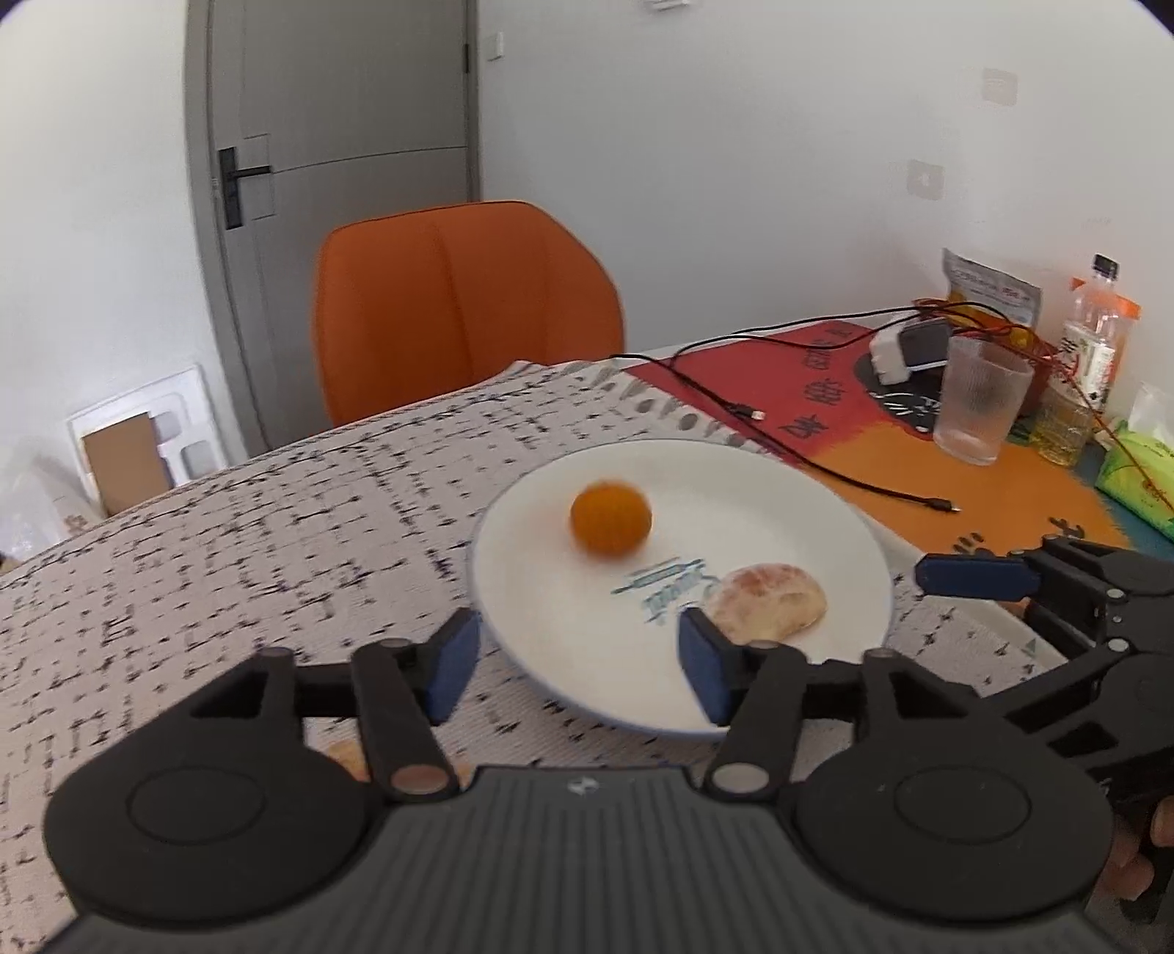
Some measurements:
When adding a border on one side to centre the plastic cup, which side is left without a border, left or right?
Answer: left
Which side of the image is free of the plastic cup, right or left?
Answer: left
